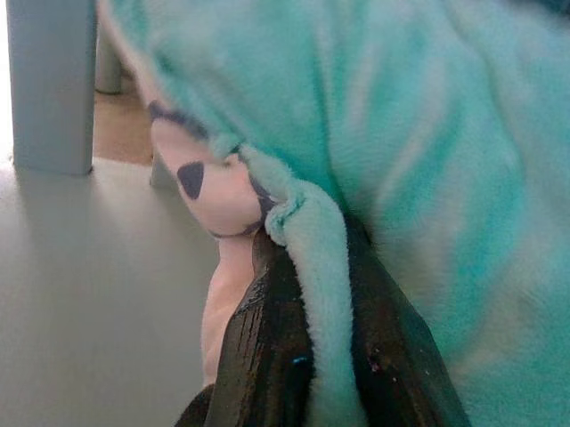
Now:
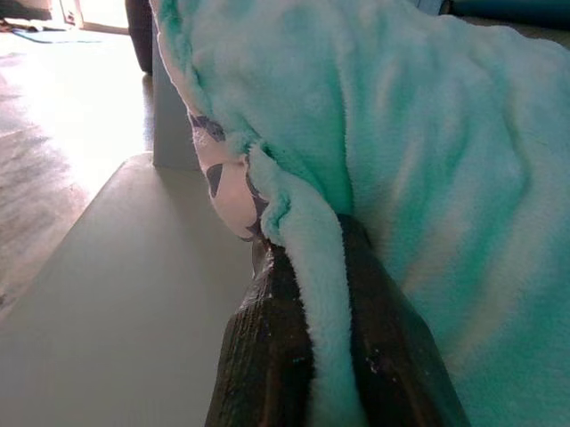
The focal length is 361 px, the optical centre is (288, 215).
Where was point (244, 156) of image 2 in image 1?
moved
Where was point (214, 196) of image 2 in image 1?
moved
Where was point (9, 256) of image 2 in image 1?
out of view
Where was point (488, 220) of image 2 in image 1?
moved
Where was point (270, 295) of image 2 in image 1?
on the gripper
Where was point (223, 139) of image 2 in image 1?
moved
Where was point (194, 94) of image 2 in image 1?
moved
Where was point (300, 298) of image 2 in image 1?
on the gripper
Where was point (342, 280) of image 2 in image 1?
on the gripper
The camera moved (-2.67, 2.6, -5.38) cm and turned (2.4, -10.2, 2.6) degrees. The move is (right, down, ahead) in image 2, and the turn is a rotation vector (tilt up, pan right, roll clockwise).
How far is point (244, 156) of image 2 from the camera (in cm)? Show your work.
In image 1: it moved, so can't triangulate
Depth ~ 9.4 cm
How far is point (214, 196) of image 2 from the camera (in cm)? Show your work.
In image 1: it moved, so can't triangulate
Depth ~ 10.8 cm
